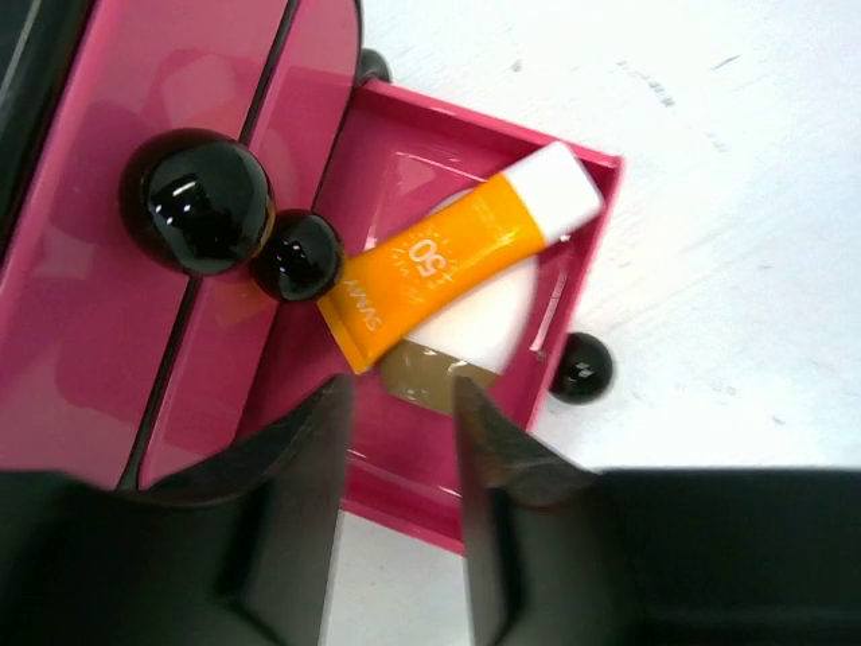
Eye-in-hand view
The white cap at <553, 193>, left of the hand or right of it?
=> right
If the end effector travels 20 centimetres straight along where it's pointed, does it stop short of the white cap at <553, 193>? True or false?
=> false
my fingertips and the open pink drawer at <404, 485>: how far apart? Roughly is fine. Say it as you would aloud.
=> eleven centimetres
